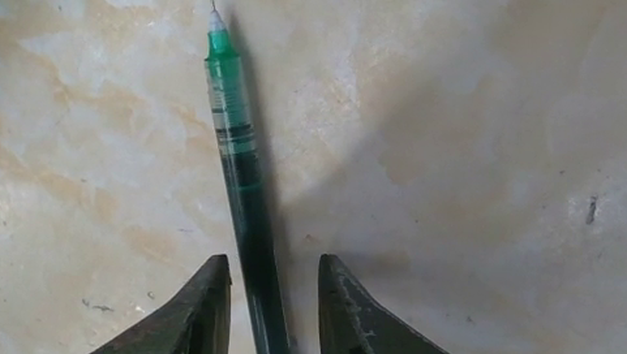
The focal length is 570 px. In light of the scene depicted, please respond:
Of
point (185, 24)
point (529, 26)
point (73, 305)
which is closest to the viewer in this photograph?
point (529, 26)

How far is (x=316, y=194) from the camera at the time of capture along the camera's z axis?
5.79 inches

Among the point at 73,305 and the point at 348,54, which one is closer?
the point at 348,54

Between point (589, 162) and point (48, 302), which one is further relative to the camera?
point (48, 302)

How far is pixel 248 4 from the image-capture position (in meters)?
0.139

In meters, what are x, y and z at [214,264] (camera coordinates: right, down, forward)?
(-0.023, 0.020, 0.128)

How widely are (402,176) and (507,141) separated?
0.026 meters

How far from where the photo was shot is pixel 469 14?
0.125 metres

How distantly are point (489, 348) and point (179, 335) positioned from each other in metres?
0.089

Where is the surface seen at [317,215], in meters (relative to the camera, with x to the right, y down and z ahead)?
(0.001, 0.010, 0.148)

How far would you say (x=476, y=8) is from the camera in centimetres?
12.4

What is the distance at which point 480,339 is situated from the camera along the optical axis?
0.474 feet

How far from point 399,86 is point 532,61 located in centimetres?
2.9

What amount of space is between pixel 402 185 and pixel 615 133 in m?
0.048

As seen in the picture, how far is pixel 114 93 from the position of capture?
15.6 centimetres

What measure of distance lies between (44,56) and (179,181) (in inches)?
2.11

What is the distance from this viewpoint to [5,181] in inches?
6.94

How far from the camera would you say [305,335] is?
159mm

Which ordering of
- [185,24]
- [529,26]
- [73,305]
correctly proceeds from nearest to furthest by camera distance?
[529,26]
[185,24]
[73,305]

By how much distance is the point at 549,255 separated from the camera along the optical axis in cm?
13.4

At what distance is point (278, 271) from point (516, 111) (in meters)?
0.074

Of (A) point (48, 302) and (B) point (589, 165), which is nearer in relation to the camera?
(B) point (589, 165)

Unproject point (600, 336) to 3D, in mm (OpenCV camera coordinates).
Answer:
(68, 38, 136)
